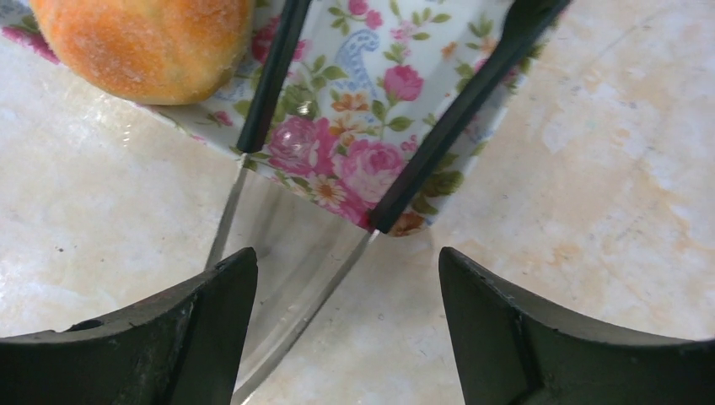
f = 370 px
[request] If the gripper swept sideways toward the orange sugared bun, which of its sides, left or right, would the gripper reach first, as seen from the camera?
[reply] right
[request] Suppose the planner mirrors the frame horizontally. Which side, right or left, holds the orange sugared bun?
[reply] right
